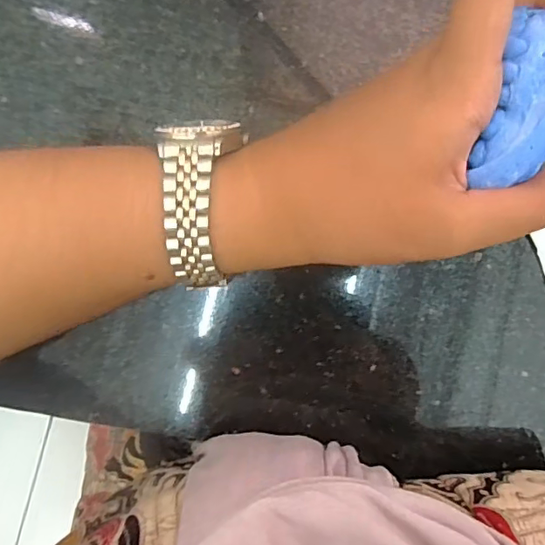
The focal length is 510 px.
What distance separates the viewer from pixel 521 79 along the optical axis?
5.56 inches

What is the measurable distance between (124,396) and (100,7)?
170 mm

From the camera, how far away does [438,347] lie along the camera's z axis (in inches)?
9.17

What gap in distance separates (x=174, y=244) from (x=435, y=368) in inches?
5.38

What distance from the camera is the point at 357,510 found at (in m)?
0.161

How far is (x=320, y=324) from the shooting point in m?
0.232

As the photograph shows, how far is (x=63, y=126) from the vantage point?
0.750 feet

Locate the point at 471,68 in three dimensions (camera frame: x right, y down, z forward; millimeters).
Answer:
(59, -60, 138)

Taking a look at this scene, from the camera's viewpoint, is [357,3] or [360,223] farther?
[357,3]

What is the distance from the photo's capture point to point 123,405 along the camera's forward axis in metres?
0.233

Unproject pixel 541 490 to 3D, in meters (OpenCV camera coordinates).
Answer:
(0.108, 0.087, 0.198)

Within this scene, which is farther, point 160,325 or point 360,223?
point 160,325

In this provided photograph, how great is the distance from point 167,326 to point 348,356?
8.1 centimetres

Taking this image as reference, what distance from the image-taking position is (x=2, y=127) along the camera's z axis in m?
0.228

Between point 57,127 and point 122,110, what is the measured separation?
0.092 feet

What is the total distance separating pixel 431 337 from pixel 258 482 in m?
0.101

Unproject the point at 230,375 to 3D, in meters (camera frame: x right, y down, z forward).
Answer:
(-0.017, 0.045, 0.233)

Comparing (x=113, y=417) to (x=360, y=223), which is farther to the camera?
(x=113, y=417)

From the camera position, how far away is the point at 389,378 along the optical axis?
0.234m

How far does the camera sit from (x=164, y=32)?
0.226 m

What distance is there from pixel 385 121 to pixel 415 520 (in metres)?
0.127
